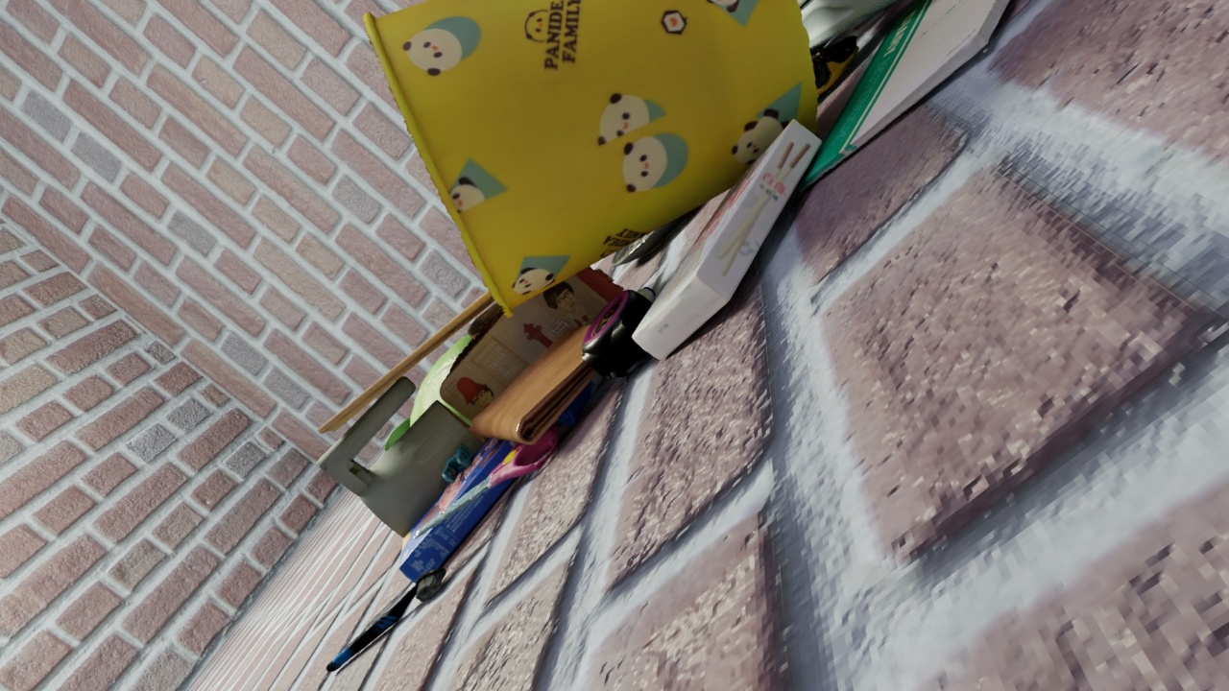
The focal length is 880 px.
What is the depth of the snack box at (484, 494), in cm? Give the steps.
Endpoints: (405, 575), (553, 427)
Physical size ~ 16.4 cm
Apparent size = sqrt((553 - 405)**2 + (575 - 427)**2) = 209 px
Depth = focal length * physical size / apparent size = 880 * 16.4 / 209 = 69.1 cm
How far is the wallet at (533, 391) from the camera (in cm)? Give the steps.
Endpoints: (476, 434), (588, 327)
Physical size ~ 11.4 cm
Apparent size = sqrt((588 - 476)**2 + (434 - 327)**2) = 155 px
Depth = focal length * physical size / apparent size = 880 * 11.4 / 155 = 64.7 cm
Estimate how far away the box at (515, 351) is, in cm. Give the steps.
Endpoints: (442, 402), (600, 270)
Physical size ~ 18.2 cm
Apparent size = sqrt((600 - 442)**2 + (402 - 270)**2) = 206 px
Depth = focal length * physical size / apparent size = 880 * 18.2 / 206 = 77.7 cm
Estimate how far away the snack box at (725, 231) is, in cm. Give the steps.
Endpoints: (809, 130), (651, 357)
Physical size ~ 17.2 cm
Apparent size = sqrt((809 - 651)**2 + (357 - 130)**2) = 277 px
Depth = focal length * physical size / apparent size = 880 * 17.2 / 277 = 54.6 cm
